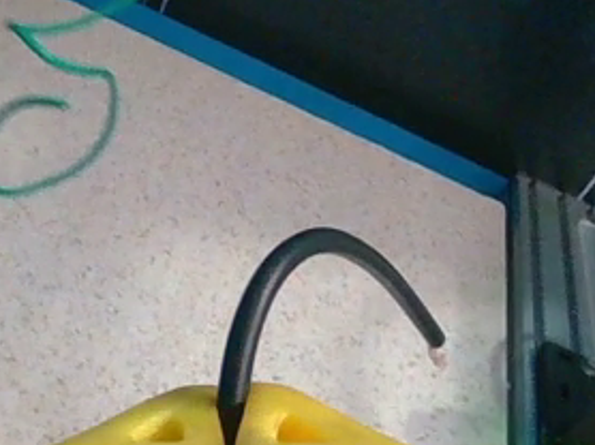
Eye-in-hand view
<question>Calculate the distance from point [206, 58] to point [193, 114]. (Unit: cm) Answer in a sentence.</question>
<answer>It comes to 9.9 cm.</answer>
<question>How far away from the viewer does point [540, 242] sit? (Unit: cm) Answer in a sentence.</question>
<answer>I'd estimate 72.4 cm.</answer>
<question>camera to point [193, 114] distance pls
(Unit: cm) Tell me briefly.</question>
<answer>Roughly 66.2 cm from the viewpoint.</answer>
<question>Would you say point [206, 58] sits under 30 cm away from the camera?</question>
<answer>No</answer>
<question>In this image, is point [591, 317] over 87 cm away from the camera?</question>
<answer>No</answer>
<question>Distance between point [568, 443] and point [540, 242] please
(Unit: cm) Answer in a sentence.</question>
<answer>It's about 22.5 cm.</answer>
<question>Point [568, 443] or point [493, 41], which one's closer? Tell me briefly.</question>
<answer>Point [568, 443], by the look of it.</answer>
